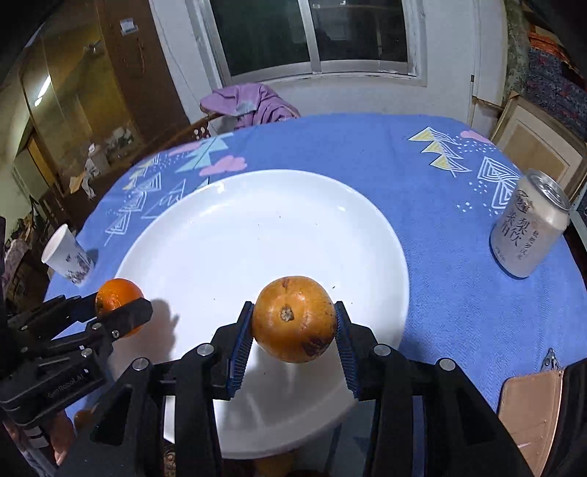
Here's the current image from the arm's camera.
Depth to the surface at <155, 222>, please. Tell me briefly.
Approximately 21.6 centimeters.
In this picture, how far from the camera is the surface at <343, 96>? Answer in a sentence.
Its depth is about 96.4 centimeters.
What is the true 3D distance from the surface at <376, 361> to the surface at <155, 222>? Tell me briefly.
Approximately 24.6 centimeters.
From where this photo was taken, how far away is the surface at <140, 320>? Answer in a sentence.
I'd estimate 12.5 centimeters.
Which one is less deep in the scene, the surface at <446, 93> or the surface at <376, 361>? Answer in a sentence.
The surface at <376, 361> is closest.
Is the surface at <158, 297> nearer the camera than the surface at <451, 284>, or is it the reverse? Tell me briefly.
The surface at <451, 284>, it seems.
